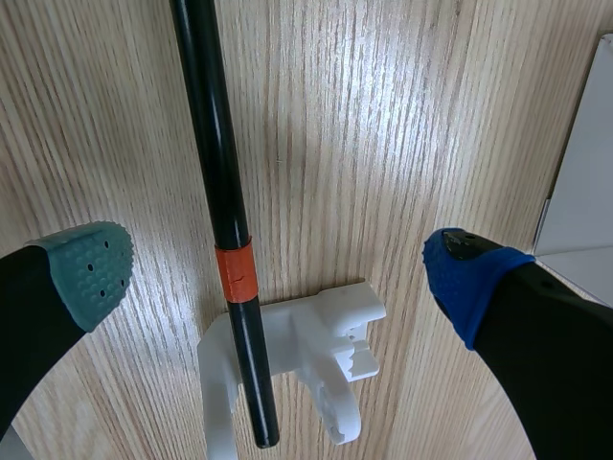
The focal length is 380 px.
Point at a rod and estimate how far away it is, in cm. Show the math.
Position in the image: (215, 172)
Edges: (212, 225), (246, 219)
Size in the image = √((246 - 212)² + (225 - 219)²) = 35 px
True size ≈ 1.1 cm
Distance = focal length · true size / size in the image = 380 · 1.1 / 35 = 11.9 cm
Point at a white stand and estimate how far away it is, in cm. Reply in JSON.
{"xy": [298, 335], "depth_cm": 16.6}
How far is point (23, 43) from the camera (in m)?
0.104
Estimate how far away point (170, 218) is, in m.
0.142
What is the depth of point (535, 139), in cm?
17.6
